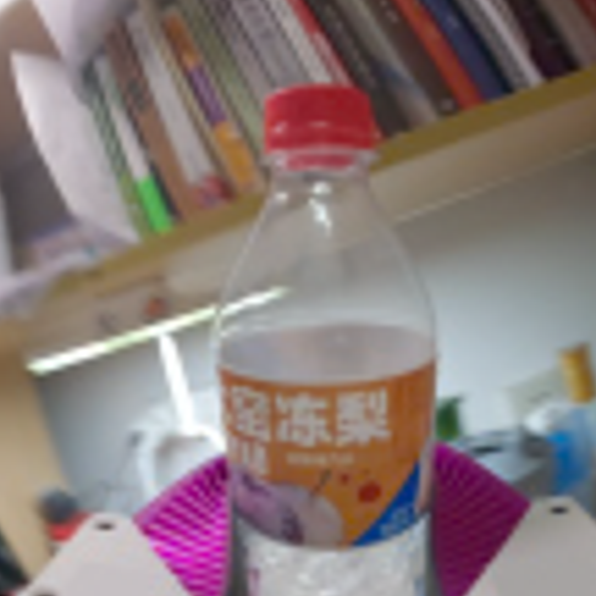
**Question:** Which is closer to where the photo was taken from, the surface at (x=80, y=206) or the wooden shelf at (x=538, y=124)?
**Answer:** Of the two, the surface at (x=80, y=206) and the wooden shelf at (x=538, y=124), the one nearest the camera is the wooden shelf at (x=538, y=124).

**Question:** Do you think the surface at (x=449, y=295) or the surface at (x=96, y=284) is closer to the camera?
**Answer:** From the camera's viewpoint, the closer of the surface at (x=449, y=295) and the surface at (x=96, y=284) is the surface at (x=96, y=284).

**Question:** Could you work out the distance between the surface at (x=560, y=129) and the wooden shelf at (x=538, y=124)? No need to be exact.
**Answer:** A string stretched from the surface at (x=560, y=129) to the wooden shelf at (x=538, y=124) would measure 66 mm.

